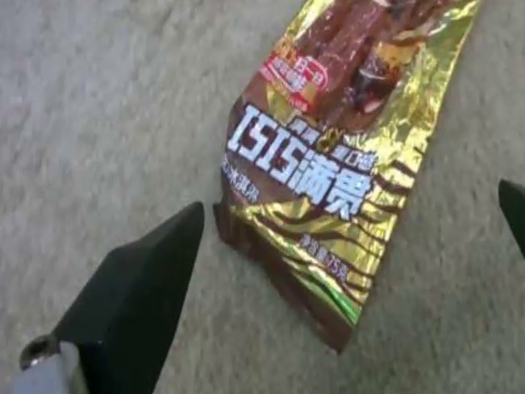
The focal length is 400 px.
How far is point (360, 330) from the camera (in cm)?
15.1
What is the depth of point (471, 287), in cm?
15.5
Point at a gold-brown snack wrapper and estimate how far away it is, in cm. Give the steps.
Pixel: (347, 119)
Edges: (271, 52), (438, 115)
Apparent size = √((438 - 271)² + (115 - 52)²) = 178 px
Actual size ≈ 7.3 cm
Distance from the camera = focal length × actual size / apparent size = 400 × 7.3 / 178 = 16.4 cm
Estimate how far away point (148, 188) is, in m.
0.167
